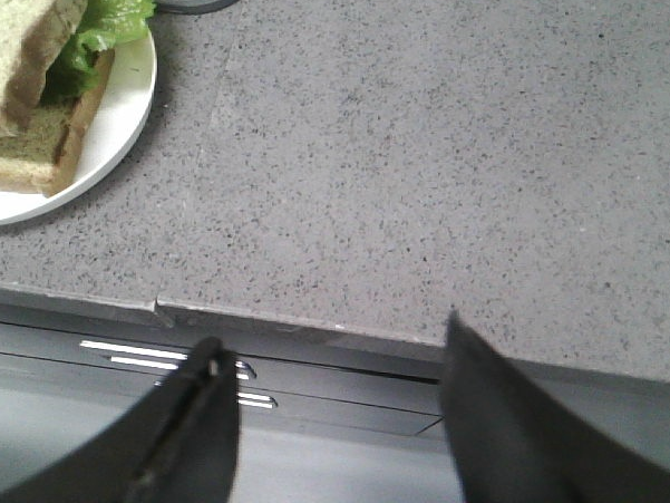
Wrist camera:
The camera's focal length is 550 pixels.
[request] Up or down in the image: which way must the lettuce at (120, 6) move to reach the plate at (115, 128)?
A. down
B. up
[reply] A. down
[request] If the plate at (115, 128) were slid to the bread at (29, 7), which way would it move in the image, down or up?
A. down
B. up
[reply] B. up
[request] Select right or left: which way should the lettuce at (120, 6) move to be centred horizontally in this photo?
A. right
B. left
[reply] A. right
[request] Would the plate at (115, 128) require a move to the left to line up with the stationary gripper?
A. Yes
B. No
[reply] B. No
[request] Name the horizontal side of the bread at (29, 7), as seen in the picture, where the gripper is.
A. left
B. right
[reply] B. right
